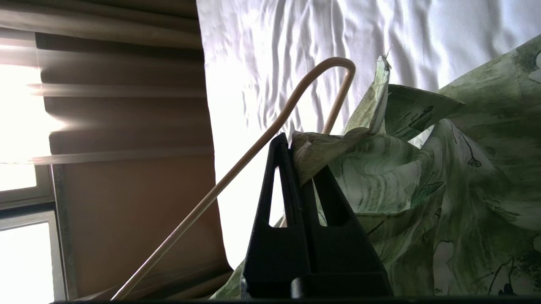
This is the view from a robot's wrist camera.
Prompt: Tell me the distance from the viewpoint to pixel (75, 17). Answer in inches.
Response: 48.4 inches

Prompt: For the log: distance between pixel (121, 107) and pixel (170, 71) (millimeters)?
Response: 374 millimeters

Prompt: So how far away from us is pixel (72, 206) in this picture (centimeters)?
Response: 118.9 centimeters

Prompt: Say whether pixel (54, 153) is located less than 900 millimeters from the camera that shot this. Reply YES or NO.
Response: NO

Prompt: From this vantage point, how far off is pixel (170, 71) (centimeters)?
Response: 160.2 centimeters

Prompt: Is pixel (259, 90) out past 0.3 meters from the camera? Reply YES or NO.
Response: YES

